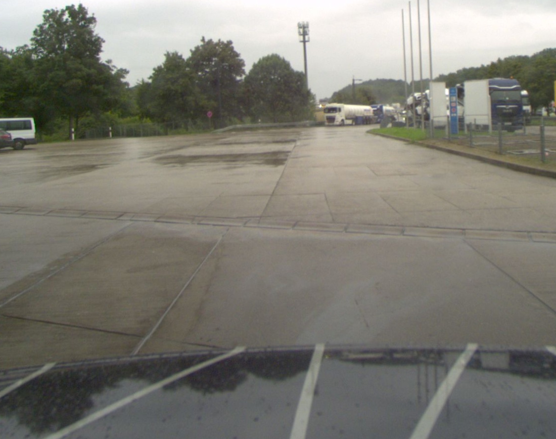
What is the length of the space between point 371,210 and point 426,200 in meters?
1.36

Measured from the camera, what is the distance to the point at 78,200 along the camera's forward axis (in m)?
10.1

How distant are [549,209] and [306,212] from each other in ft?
13.3

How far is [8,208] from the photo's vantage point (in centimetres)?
954

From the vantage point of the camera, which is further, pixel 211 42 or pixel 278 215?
pixel 211 42

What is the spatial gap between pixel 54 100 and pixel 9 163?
24809mm

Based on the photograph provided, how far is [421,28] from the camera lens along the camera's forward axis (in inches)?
1123

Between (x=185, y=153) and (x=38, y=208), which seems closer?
(x=38, y=208)

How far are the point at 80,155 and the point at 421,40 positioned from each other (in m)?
22.3

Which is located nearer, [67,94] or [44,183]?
[44,183]

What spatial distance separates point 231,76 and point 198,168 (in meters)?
45.3

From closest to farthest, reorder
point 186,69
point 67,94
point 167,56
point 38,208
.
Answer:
point 38,208
point 67,94
point 186,69
point 167,56

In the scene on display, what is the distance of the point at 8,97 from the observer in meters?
42.8

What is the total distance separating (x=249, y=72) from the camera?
64.7 meters

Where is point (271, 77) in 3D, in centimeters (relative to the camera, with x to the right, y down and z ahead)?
(-92, -1989, 6153)

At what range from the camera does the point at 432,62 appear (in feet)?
87.6

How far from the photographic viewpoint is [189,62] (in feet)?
179

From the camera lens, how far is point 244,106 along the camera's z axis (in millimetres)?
61522

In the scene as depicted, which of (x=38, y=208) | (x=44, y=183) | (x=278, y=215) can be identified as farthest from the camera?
(x=44, y=183)

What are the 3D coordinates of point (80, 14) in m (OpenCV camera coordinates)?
(-19.41, -19.98, 43.06)

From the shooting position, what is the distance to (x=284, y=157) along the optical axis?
17.6 m

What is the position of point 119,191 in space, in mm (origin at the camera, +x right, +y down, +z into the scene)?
(-3694, -712, 11123)

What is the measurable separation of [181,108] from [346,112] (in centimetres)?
2567
